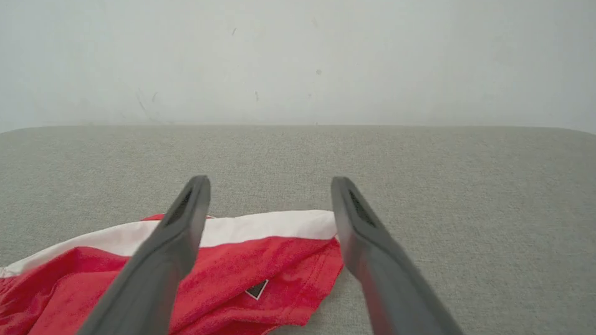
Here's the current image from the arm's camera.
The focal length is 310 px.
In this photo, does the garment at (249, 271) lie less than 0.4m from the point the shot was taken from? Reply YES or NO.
YES
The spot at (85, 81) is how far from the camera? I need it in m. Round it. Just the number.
0.62
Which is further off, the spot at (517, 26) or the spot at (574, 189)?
spot at (517, 26)
